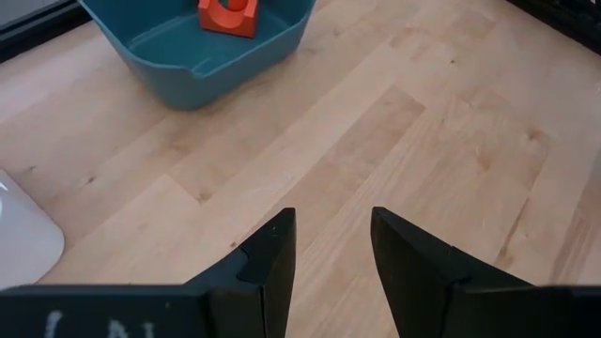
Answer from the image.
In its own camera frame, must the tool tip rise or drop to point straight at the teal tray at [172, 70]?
Up.
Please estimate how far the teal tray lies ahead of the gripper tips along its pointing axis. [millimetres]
153 mm.
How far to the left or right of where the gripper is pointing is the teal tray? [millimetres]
Left by 113 mm.
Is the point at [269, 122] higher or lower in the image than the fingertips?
Higher.
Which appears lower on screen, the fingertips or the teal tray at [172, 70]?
The fingertips.
